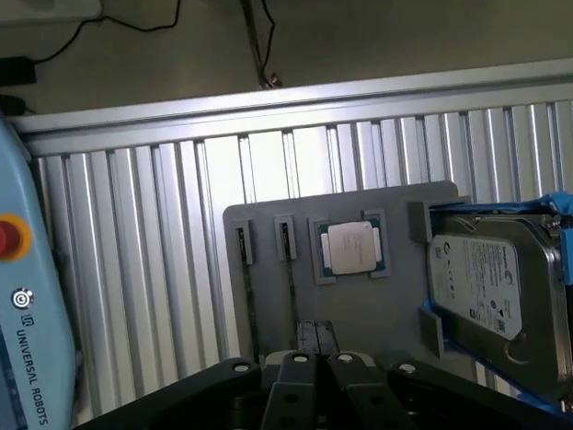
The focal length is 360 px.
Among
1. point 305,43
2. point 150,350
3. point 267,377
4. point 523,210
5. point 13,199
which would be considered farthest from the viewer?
point 305,43

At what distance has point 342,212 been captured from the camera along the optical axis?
1.038ft

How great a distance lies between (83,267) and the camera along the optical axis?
0.325 metres

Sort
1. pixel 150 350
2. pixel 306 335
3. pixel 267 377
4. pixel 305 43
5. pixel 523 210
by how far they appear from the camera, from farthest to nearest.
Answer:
1. pixel 305 43
2. pixel 150 350
3. pixel 523 210
4. pixel 306 335
5. pixel 267 377

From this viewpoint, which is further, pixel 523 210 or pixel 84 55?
pixel 84 55

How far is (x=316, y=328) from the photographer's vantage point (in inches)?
5.57

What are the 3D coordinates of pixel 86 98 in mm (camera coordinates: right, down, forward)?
(-645, -374, 1165)

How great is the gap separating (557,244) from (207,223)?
0.254 m

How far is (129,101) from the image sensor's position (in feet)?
3.822

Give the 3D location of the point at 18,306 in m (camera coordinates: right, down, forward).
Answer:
(-0.211, 0.072, 0.282)

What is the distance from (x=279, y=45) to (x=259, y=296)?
1033 millimetres

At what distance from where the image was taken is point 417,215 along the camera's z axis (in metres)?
0.294

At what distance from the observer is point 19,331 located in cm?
28.3

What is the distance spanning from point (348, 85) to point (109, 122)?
214mm

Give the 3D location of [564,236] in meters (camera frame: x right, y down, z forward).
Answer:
(0.127, 0.010, 0.163)

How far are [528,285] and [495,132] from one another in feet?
0.619

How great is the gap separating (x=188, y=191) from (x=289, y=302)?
0.133 m

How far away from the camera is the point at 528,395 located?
0.197m

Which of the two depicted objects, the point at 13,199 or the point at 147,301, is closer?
the point at 13,199

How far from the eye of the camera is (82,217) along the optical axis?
32.2 centimetres

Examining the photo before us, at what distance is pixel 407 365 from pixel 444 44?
1.296m

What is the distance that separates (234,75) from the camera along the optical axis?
45.84 inches

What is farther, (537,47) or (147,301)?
(537,47)
